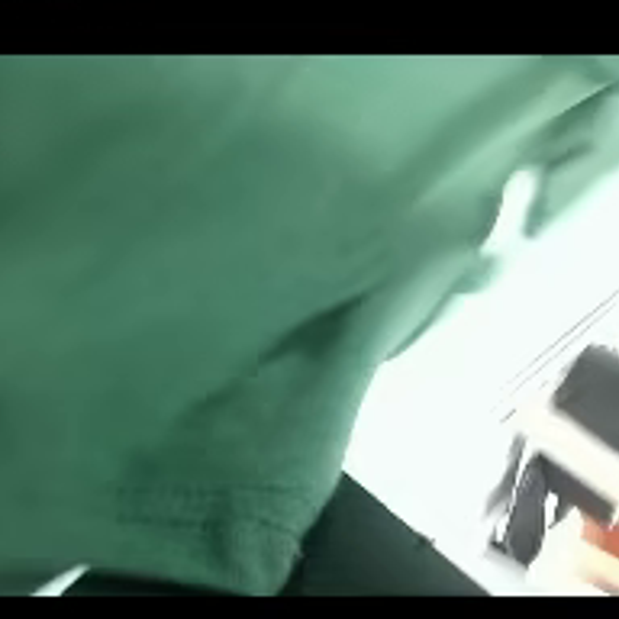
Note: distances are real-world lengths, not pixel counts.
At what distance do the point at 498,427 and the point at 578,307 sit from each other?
4.82 inches

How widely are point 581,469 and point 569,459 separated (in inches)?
0.48

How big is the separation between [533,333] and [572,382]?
0.136 metres

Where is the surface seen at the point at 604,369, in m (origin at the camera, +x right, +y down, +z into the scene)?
(0.248, 0.050, 0.657)

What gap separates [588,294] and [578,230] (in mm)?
97

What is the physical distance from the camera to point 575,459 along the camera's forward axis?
1.966 ft

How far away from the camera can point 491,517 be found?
0.635m

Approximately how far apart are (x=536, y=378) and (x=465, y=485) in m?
0.103

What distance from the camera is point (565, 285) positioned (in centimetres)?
56.8

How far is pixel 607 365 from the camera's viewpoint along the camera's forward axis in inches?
25.88

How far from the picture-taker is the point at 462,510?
57.4 centimetres

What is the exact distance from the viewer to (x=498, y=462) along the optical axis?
600 millimetres

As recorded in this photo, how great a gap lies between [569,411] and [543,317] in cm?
13.6

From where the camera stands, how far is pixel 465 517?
584 mm

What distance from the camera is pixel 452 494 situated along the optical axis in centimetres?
54.3

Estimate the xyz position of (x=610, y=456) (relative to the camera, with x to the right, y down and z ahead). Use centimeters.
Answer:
(23.4, 11.4, 60.4)

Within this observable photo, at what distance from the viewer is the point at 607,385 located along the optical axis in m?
0.648

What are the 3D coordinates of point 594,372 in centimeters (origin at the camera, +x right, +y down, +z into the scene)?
(24.1, 5.3, 66.0)
